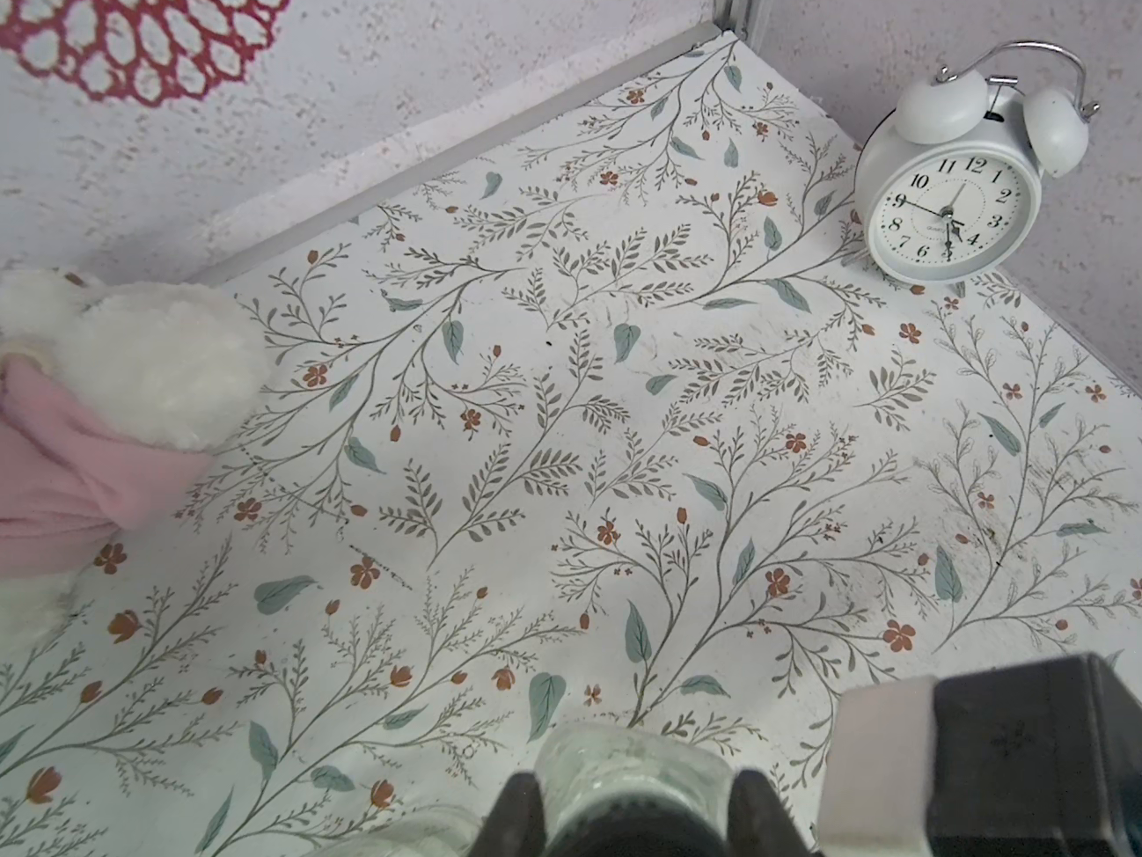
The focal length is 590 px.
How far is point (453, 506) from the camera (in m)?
0.350
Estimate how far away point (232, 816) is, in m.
0.286
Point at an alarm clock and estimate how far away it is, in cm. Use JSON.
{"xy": [964, 151], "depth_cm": 34.7}
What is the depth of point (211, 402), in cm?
28.7
